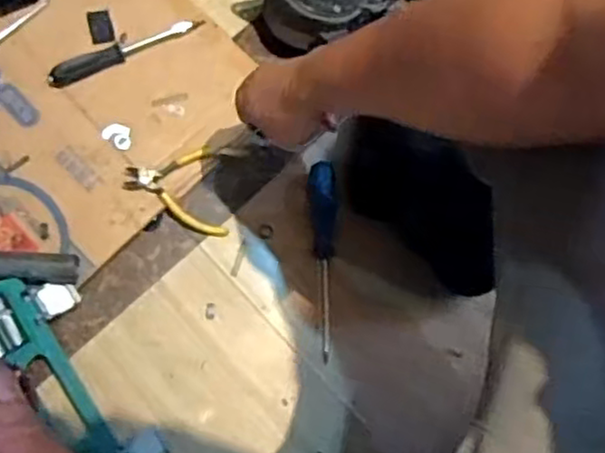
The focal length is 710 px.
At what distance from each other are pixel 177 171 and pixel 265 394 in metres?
0.241

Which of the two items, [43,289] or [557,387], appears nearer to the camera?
[557,387]

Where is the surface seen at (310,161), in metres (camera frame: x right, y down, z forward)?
(0.007, -0.068, 0.739)

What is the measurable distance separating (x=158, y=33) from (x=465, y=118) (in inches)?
18.14

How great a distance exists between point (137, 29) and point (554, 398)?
576mm

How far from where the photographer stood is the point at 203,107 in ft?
2.430

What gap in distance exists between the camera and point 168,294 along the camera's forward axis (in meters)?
0.714

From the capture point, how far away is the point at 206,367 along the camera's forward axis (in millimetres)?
704

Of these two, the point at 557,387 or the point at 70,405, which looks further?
the point at 70,405

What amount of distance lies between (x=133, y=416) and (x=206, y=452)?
0.078 m

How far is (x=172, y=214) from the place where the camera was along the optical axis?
0.722 metres

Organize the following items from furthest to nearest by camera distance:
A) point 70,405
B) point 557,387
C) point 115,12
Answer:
point 115,12 > point 70,405 > point 557,387

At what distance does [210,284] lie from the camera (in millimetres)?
722

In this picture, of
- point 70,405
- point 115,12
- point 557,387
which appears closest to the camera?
point 557,387

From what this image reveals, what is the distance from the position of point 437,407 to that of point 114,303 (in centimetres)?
33.4

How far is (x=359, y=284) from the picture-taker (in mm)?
732

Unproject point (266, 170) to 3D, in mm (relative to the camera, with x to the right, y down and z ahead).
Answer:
(-39, -59, 742)

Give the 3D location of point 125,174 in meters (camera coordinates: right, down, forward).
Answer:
(-0.182, -0.054, 0.710)

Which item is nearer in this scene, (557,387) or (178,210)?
(557,387)

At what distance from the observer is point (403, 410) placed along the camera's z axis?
0.711m

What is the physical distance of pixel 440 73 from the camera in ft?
1.240

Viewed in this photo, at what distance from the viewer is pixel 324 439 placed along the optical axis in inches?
27.40

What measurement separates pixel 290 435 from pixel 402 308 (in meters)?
0.167
